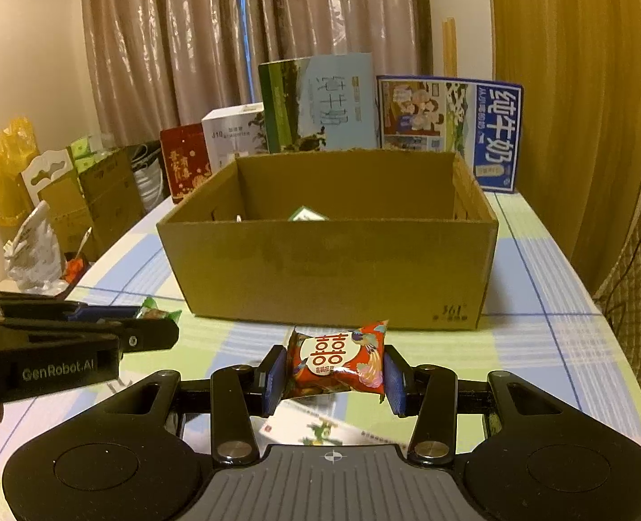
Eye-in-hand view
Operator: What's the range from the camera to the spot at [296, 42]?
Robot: 127.6 centimetres
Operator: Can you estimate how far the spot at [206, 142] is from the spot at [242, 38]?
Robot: 101.4 centimetres
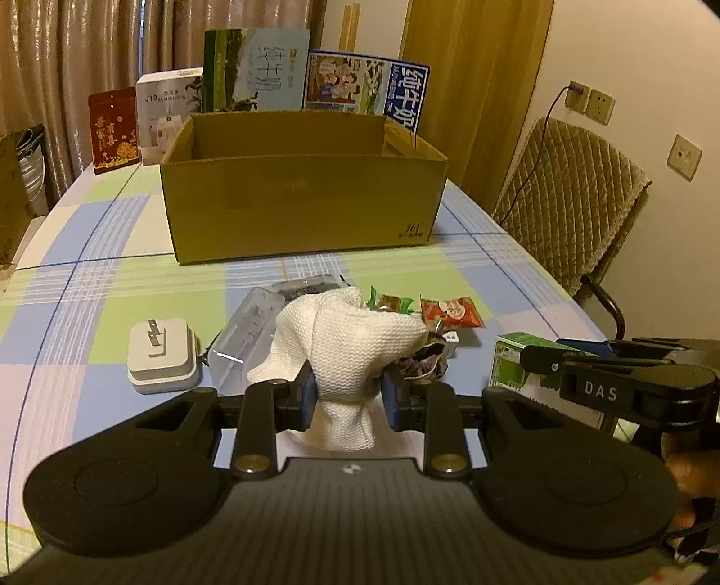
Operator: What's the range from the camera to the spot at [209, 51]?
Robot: 46.6 centimetres
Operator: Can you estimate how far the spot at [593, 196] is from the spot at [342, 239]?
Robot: 73.2 centimetres
